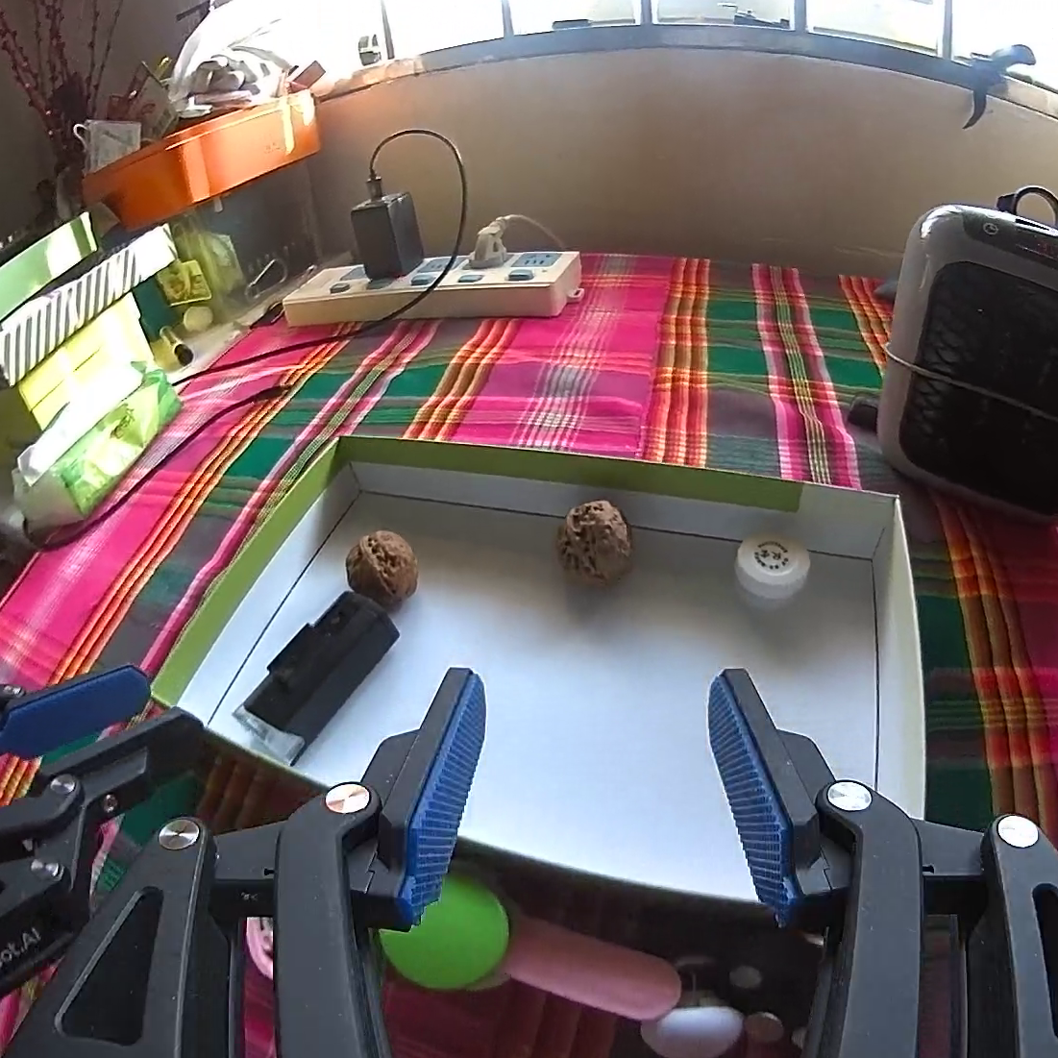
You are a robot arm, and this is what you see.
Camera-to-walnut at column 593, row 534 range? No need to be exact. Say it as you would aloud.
Two hundred ten millimetres
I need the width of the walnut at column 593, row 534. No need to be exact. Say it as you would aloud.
Twenty-seven millimetres
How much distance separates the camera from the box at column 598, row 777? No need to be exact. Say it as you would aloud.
One hundred seventy-four millimetres
